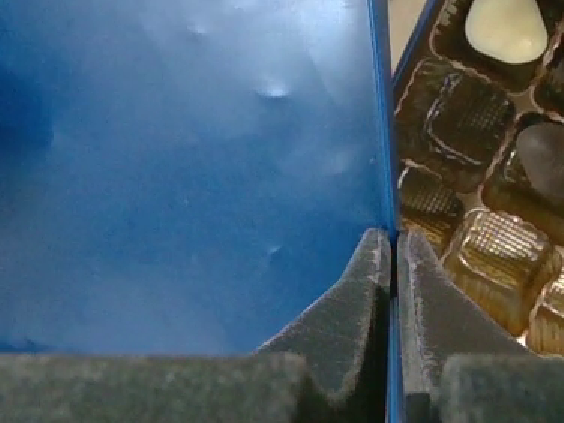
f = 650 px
**Question:** The spot at 545,273 — depth? [centimeters]
**Answer:** The spot at 545,273 sits about 27cm away.

**Question:** The spot at 377,201 — depth? [centimeters]
**Answer:** The spot at 377,201 sits about 15cm away.

**Question:** The spot at 129,237 — depth? [centimeters]
**Answer:** The spot at 129,237 sits about 20cm away.

**Question:** The spot at 470,120 — depth? [centimeters]
**Answer:** The spot at 470,120 sits about 26cm away.

